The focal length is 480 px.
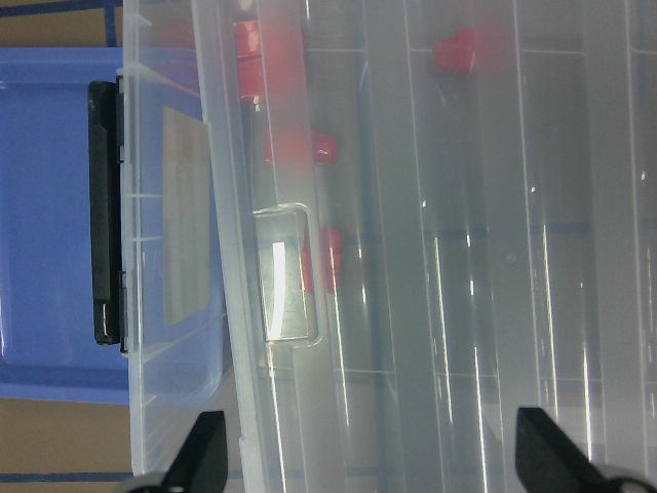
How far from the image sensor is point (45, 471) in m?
0.49

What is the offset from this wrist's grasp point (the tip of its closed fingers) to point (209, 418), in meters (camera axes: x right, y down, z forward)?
(-0.048, -0.008, -0.022)

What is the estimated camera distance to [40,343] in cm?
47.8

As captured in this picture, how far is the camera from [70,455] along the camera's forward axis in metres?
0.48

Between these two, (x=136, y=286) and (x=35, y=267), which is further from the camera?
(x=35, y=267)

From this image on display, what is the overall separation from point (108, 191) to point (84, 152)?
18.3 centimetres

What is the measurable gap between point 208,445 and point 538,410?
0.10 meters

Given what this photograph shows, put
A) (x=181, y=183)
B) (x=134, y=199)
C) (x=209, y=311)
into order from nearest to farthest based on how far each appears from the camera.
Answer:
(x=134, y=199) → (x=181, y=183) → (x=209, y=311)

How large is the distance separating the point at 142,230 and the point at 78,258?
22.1cm

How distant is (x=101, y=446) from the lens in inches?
18.96

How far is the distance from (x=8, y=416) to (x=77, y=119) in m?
0.31

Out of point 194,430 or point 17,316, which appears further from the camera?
point 17,316

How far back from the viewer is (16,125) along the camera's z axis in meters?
0.46

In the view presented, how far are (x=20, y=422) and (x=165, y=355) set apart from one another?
277 mm

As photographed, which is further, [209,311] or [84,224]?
[84,224]

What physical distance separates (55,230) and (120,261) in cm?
19.5

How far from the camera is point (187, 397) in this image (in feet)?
1.19

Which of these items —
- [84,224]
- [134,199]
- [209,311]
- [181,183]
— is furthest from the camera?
[84,224]

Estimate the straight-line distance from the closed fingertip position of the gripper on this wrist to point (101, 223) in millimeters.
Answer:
237

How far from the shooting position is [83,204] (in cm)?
46.4

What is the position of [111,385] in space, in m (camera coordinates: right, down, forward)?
(-0.212, 0.132, 0.458)

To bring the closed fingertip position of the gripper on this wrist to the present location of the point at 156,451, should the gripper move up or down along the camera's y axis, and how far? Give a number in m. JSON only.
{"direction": "down", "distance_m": 0.079}

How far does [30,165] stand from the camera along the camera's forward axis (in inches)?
18.25

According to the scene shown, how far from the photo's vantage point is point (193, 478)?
0.11m

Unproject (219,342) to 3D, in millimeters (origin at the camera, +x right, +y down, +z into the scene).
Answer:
(-99, 83, 422)

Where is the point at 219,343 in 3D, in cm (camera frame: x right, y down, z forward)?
(-9.9, 8.4, 42.3)

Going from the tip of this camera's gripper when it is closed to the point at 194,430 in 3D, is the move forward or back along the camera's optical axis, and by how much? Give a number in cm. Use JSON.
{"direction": "back", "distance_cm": 2.9}
